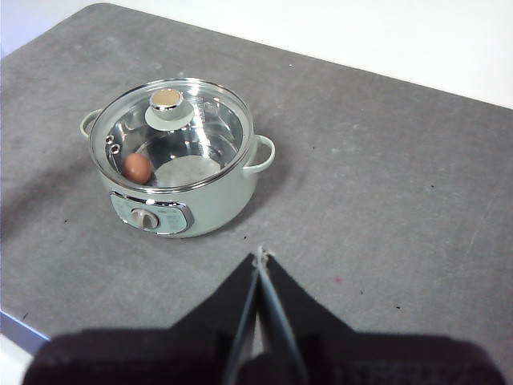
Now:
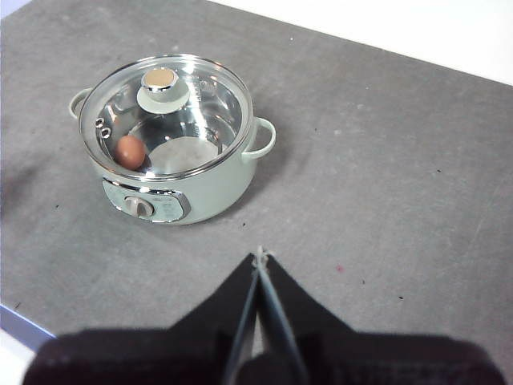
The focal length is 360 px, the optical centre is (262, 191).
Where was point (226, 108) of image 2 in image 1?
[228, 128]
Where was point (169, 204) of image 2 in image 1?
[174, 215]
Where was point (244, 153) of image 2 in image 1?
[244, 168]
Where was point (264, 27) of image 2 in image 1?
[264, 55]
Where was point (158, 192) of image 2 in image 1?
[163, 204]
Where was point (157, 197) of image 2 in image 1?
[162, 209]
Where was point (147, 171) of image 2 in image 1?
[153, 184]
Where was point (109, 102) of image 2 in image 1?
[119, 120]
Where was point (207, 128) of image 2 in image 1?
[210, 147]
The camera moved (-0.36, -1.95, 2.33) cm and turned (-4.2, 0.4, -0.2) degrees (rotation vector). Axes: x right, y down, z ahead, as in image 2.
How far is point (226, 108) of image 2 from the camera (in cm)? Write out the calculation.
In image 1: (228, 128)
Lens distortion: small
Without the rotation = (228, 128) rotated by (4.2, -0.4, 0.2) degrees = (225, 100)
Parallax in y = 100 - 108 = -8 px, too small to triangulate
Depth by eye ≈ 55.0 cm
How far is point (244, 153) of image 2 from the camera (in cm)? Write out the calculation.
In image 1: (244, 168)
Lens distortion: small
Without the rotation = (244, 168) rotated by (4.2, -0.4, 0.2) degrees = (241, 141)
Parallax in y = 141 - 153 = -12 px
Pixels from centre = 141 - 191 = -50 px
Depth = (focal length · move down - pixels from centre · move ahead) / parallax = (360 · (-1.95) - (-50) · 2.33) / (-12) = (-702 - (-116.5)) / (-12) = -585.5 / (-12) = 48.8 cm
